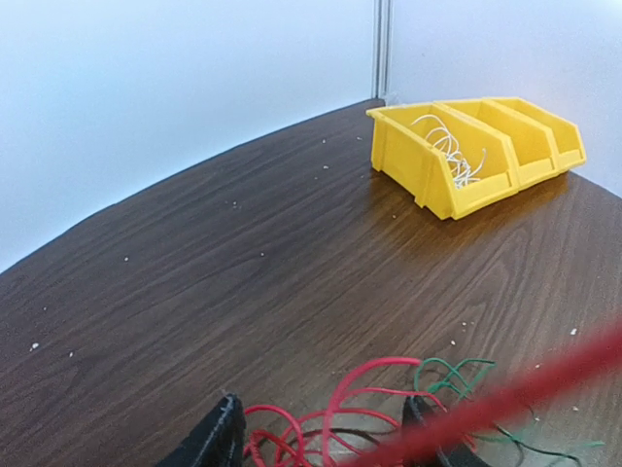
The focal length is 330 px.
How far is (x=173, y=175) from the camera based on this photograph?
1.463 ft

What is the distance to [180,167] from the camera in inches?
18.85

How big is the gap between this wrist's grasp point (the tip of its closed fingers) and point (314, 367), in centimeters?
13.7

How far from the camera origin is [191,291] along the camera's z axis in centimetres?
28.0

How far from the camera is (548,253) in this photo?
302 mm

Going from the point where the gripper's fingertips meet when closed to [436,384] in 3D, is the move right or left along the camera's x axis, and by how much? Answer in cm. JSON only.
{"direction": "right", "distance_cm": 8.3}

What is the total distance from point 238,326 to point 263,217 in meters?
0.144

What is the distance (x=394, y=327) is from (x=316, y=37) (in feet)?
1.789

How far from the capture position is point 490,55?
1.671 ft

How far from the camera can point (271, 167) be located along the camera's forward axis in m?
0.444

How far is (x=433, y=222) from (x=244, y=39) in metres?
0.404

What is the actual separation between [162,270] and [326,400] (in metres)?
0.202

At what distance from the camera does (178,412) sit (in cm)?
19.6

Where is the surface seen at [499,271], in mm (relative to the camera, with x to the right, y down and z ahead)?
(176, 28, 287)

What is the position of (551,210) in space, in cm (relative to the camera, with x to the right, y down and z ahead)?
(31.1, -4.4, 36.1)

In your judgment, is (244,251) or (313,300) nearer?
(313,300)

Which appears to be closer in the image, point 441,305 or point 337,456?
point 337,456

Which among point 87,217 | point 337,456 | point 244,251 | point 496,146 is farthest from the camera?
point 87,217

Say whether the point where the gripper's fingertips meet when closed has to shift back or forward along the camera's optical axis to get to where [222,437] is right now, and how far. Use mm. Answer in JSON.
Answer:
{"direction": "back", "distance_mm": 22}

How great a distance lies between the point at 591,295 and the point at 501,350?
0.142 m

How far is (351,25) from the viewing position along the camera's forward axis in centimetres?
57.8

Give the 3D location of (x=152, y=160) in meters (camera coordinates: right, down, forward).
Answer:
(-0.252, -0.126, 0.439)

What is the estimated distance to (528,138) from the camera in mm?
407

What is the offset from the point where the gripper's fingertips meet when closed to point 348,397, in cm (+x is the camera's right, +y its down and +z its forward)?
(1.9, 5.2, 11.4)

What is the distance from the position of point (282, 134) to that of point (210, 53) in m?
0.184

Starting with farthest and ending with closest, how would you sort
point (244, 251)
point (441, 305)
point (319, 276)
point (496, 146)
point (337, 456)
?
point (496, 146) → point (244, 251) → point (319, 276) → point (441, 305) → point (337, 456)

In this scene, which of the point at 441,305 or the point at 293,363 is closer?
the point at 293,363
